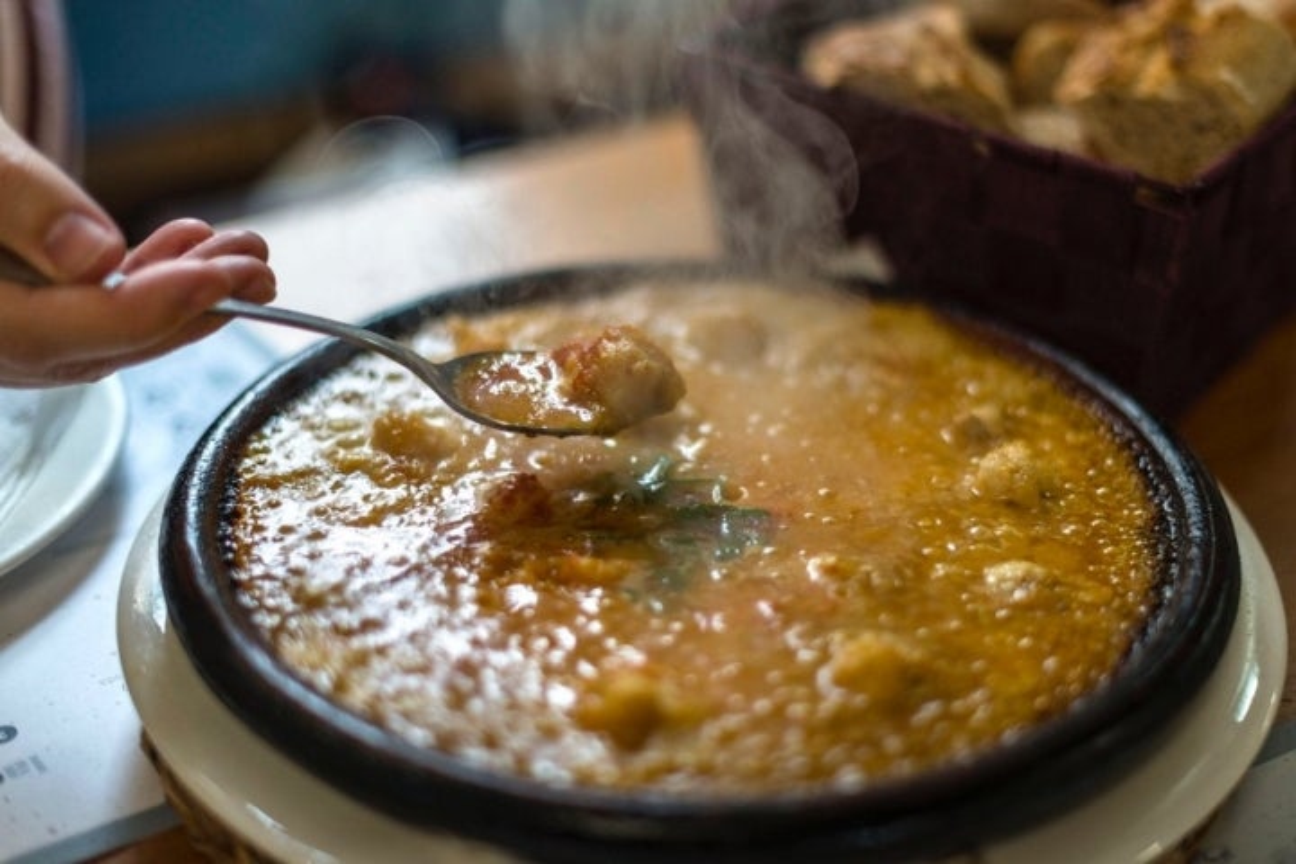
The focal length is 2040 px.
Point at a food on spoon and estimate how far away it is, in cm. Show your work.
Position in the image: (578, 384)
Opposite edges: (459, 393), (683, 378)
Size in pixels = √((683 - 459)² + (393 - 378)²) = 225 px
Real size ≈ 5.7 cm
Distance from the camera = focal length × real size / size in pixels = 2040 × 5.7 / 225 = 51.7 cm
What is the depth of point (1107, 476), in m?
0.525
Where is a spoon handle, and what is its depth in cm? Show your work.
Position in the image: (346, 335)
Opposite edges: (220, 301), (474, 418)
Size in pixels = √((474 - 220)² + (418 - 301)²) = 280 px
Real size ≈ 7.0 cm
Distance from the camera = focal length × real size / size in pixels = 2040 × 7.0 / 280 = 51.0 cm
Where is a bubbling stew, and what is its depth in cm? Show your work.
Position in the image: (708, 546)
Opposite edges: (233, 560), (1154, 539)
Size in pixels = √((1154 - 233)² + (560 - 539)²) = 921 px
Real size ≈ 22.2 cm
Distance from the camera = focal length × real size / size in pixels = 2040 × 22.2 / 921 = 49.2 cm
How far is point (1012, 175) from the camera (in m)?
0.599
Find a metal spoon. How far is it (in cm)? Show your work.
Position in the image: (458, 375)
Opposite edges: (216, 303), (620, 429)
Size in pixels = √((620 - 216)² + (429 - 303)²) = 423 px
Real size ≈ 10.9 cm
Distance from the camera = focal length × real size / size in pixels = 2040 × 10.9 / 423 = 52.6 cm
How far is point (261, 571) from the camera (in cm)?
48.1
